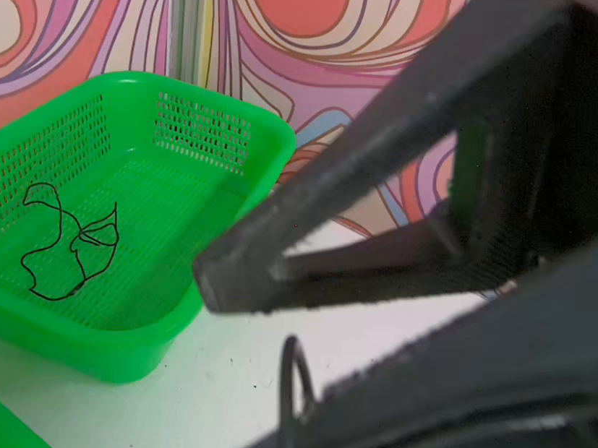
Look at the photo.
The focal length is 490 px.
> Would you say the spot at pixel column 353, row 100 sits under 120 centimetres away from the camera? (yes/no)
yes
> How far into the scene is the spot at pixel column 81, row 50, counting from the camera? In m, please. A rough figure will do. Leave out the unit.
0.56
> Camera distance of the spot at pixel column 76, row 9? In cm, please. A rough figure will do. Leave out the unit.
53
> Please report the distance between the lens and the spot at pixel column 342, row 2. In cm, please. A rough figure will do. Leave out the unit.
57
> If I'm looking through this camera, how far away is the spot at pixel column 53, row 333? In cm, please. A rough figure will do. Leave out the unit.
32
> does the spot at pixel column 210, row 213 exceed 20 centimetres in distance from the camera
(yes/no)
yes
